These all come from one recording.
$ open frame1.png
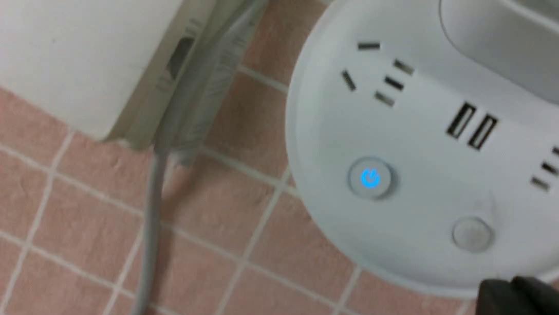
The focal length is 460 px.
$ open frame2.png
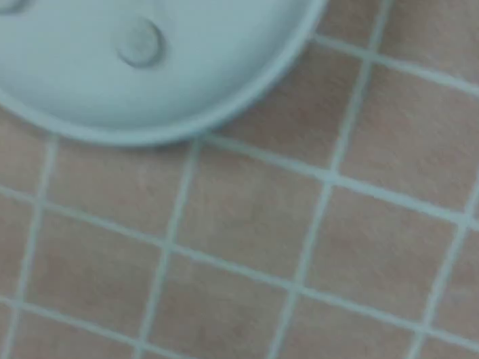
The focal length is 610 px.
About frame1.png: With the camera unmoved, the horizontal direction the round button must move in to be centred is left.
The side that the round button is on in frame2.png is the left.
